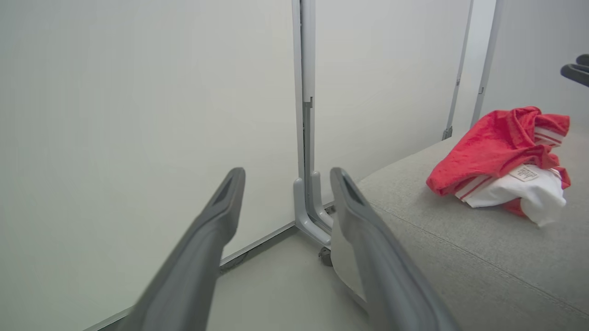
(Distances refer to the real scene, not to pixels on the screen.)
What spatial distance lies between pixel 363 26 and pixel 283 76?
0.36 meters

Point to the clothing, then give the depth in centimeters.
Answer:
(497, 146), 35.8 centimeters

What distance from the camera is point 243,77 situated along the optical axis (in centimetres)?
55.1

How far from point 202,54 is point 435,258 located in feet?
1.90

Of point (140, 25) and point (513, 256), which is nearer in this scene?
point (513, 256)

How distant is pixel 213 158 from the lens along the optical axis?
55.9 centimetres

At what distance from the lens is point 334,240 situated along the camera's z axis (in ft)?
1.74

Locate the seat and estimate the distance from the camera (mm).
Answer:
[482, 257], 300 mm

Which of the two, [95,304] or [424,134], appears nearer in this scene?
[95,304]

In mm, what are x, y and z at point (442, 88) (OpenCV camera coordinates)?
(820, -391, 1234)

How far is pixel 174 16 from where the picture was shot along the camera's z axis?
432mm

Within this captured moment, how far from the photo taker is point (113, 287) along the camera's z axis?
49.3cm

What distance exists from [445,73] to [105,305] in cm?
166.0

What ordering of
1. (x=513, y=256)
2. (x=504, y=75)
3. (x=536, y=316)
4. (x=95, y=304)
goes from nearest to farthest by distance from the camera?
(x=536, y=316) < (x=513, y=256) < (x=95, y=304) < (x=504, y=75)

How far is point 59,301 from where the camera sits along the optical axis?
43.2 centimetres

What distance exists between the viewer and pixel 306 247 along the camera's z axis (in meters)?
0.78

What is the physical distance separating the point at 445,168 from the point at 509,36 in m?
1.28

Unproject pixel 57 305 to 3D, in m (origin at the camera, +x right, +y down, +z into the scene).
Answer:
(-0.500, 0.312, 0.431)

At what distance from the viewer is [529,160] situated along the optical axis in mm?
330
